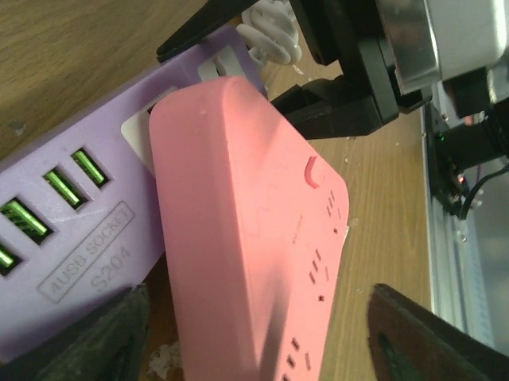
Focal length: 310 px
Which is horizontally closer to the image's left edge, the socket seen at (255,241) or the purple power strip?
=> the purple power strip
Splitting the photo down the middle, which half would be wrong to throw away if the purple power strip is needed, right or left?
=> left
